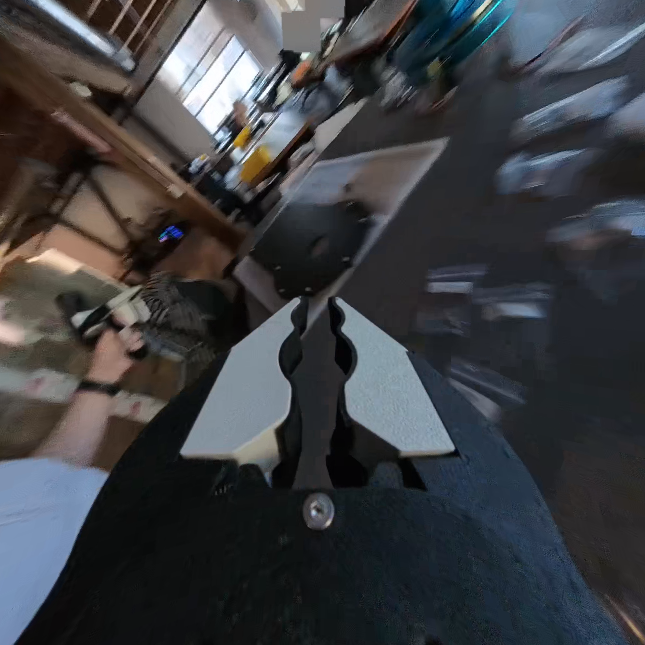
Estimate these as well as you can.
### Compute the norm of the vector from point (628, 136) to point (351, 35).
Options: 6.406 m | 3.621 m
3.621 m

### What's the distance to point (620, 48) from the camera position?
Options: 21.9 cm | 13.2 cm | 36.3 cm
21.9 cm

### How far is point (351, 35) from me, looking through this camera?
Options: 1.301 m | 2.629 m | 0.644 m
2.629 m

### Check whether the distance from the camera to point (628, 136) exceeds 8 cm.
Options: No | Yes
Yes

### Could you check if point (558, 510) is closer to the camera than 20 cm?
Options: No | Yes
Yes

